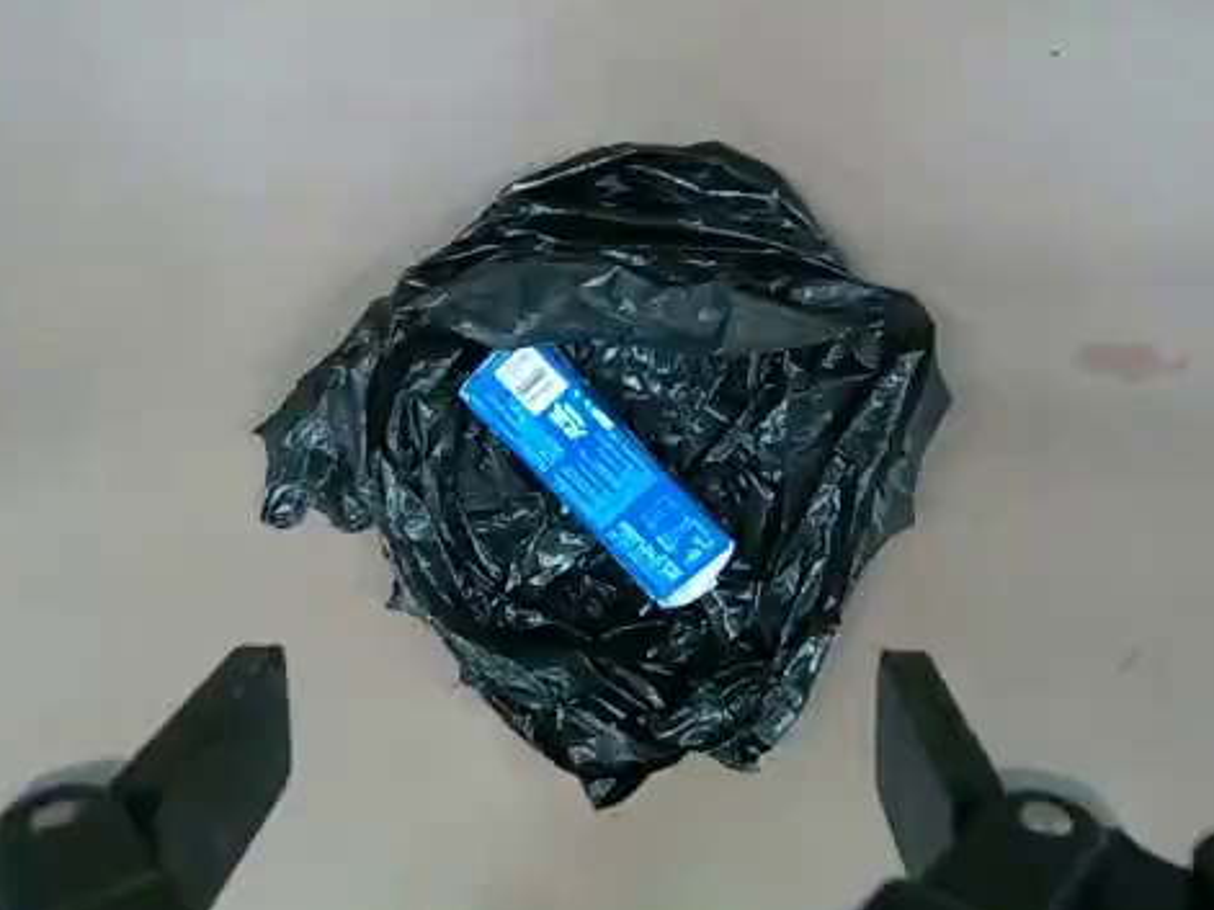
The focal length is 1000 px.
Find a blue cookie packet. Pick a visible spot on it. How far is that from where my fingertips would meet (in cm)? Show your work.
Where the fingertips would meet: at (588, 666), depth ~ 15.6 cm
Blue cookie packet: at (601, 478), depth ~ 57.2 cm
Forward = object depth - fingertip depth = 57.2 - 15.6 = 41.6 cm
Right of the fingertips ~ -1.4 cm
Down from the fingertips ~ 2.7 cm
Total distance = sqrt(forward**2 + right**2 + down**2) = sqrt(41.6**2 + (-1.4)**2 + 2.7**2) = 41.7 cm
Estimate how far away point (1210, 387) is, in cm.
62.8
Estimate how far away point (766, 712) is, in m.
0.600
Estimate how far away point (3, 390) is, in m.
0.629
